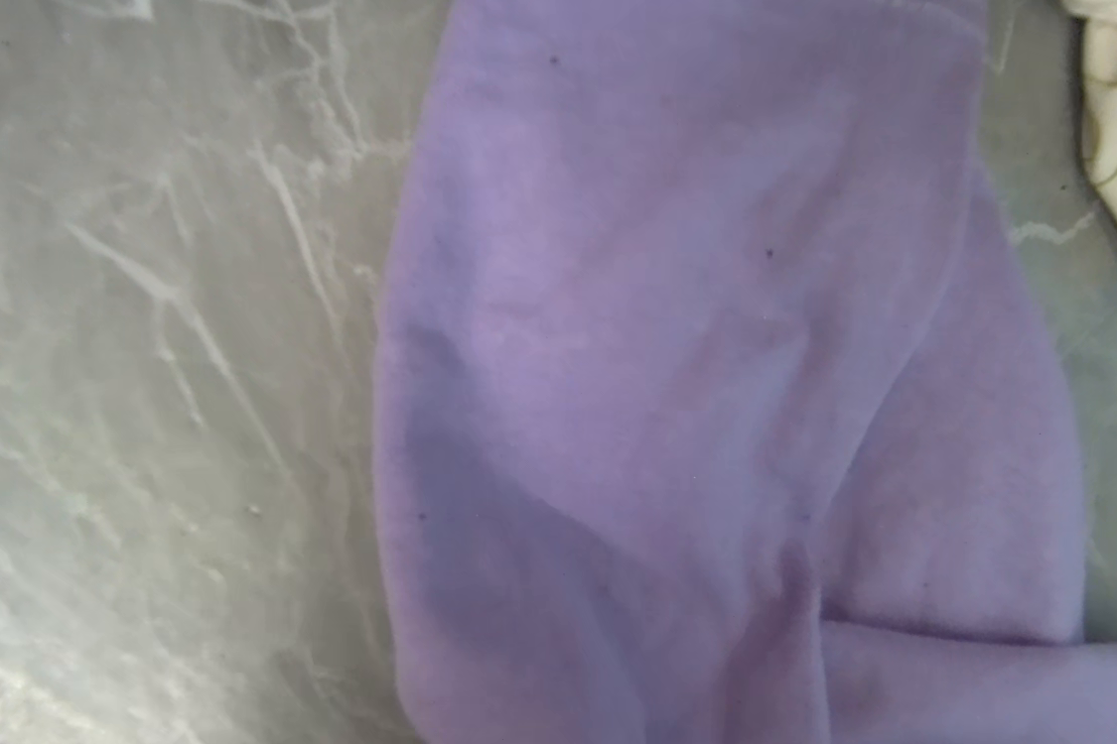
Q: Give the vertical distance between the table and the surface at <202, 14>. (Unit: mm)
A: 0 mm
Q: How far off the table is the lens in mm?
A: 108 mm
